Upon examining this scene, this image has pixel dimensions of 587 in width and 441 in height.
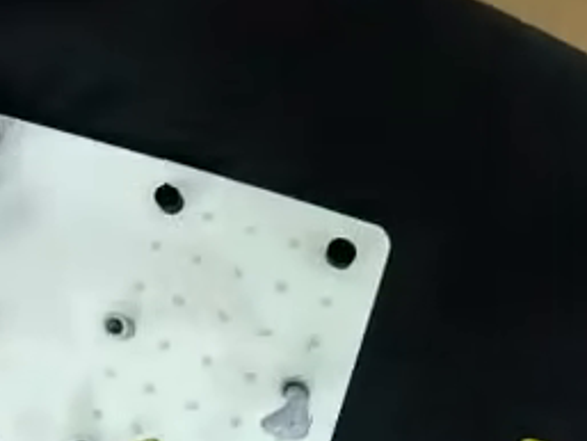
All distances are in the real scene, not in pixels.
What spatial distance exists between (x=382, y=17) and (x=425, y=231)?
13.5 centimetres

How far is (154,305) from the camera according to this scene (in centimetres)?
20.5

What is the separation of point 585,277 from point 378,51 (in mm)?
166

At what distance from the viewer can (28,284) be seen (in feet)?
0.682

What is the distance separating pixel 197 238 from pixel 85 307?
0.061m

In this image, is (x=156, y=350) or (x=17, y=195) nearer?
(x=156, y=350)

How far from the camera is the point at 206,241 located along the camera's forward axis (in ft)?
0.703

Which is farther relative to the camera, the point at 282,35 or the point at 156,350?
the point at 282,35

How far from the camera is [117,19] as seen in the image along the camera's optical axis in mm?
268

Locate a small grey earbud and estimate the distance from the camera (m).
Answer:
(286, 417), 0.157 m

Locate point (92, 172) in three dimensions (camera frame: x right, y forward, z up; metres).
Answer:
(-0.100, 0.226, 0.026)

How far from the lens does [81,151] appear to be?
0.230 meters

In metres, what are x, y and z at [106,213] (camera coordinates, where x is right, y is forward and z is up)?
(-0.089, 0.219, 0.005)

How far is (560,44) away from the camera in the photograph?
10.43 inches

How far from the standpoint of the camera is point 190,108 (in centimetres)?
24.4

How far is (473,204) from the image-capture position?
0.743 ft

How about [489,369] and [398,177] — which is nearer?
[489,369]

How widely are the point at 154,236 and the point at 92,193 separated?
0.041 meters
